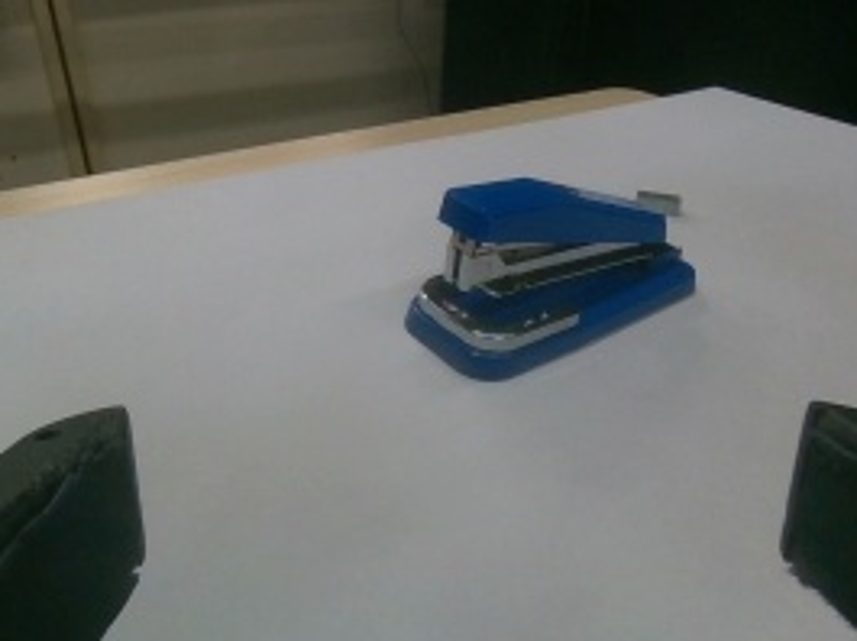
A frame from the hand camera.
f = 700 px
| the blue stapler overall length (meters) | 0.108 |
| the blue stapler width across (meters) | 0.071 |
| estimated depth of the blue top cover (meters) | 0.250 |
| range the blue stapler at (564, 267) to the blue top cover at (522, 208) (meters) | 0.041 |
